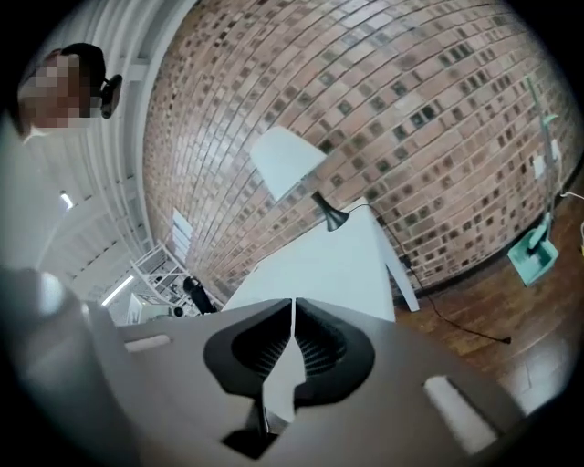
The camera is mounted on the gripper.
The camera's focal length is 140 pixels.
Q1. The surface at 316,295 closer than the surface at 357,209?
A1. yes

Q2. The surface at 188,129 closer than the surface at 405,150?
A2. no

Q3. Please report the distance between the lens and the surface at 359,187. I need it in cm. No need to be exact. Write numbers in words.
A3. forty-eight centimetres

Q4. Along the viewing direction, how far away is the surface at 296,116 in cm? No need to be exact. Write numbers in words.
A4. forty-two centimetres

Q5. Let me know the depth of the surface at 348,156. I need it in cm. No need to be exact. Write numbers in words.
A5. forty-four centimetres

Q6. From the surface at 357,209, how far is the surface at 405,150 in cm? No need to be exact. Write numbers in words.
A6. twenty-eight centimetres

